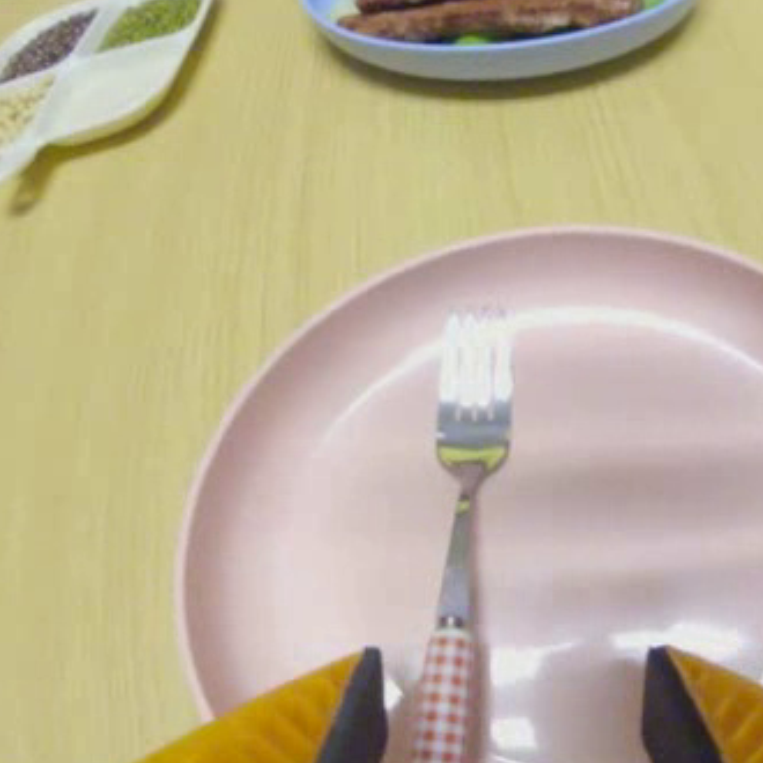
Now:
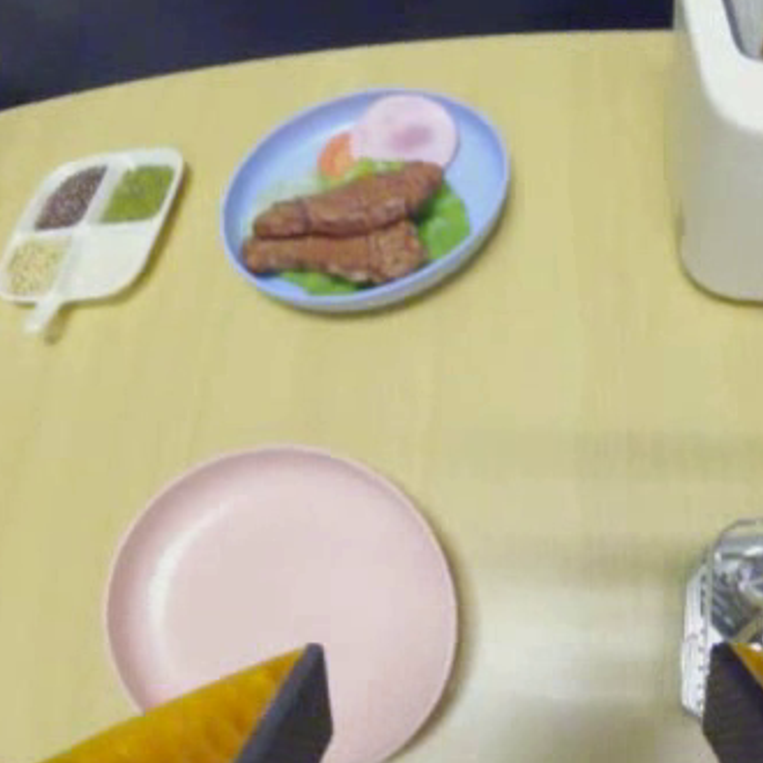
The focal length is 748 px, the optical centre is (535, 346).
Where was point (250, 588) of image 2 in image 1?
[503, 512]
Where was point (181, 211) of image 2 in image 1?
[221, 24]
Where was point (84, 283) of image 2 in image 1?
[74, 120]
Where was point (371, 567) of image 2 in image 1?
[739, 420]
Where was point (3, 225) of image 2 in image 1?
out of view
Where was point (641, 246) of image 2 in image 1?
out of view
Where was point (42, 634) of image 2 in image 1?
[43, 694]
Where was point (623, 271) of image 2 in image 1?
out of view
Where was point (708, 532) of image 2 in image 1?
out of view
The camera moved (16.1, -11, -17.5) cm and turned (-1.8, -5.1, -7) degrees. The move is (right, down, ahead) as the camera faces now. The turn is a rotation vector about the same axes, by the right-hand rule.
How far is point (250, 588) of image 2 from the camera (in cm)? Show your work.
Same point in image 1: (503, 512)
Lens distortion: too large to triangulate
Estimated depth: about 37.3 cm
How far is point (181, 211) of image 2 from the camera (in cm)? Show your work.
Same point in image 1: (221, 24)
Lens distortion: too large to triangulate
Estimated depth: about 54.1 cm
